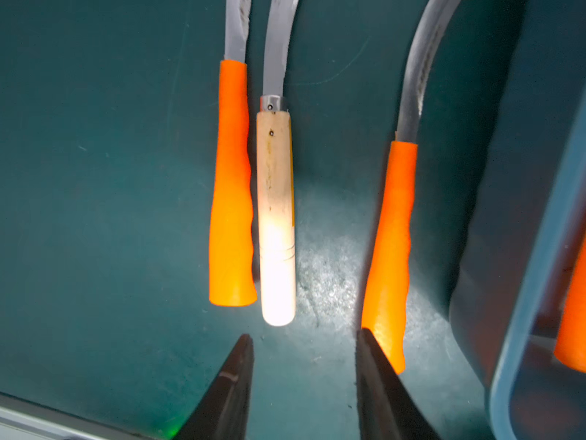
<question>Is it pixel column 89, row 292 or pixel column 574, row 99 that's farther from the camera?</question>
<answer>Pixel column 89, row 292.</answer>
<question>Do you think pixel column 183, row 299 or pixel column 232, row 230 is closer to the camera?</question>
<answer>Pixel column 232, row 230.</answer>
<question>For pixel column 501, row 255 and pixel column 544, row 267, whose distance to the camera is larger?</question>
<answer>Pixel column 501, row 255.</answer>
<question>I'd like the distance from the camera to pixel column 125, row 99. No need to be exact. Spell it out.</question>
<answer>Sixteen centimetres.</answer>
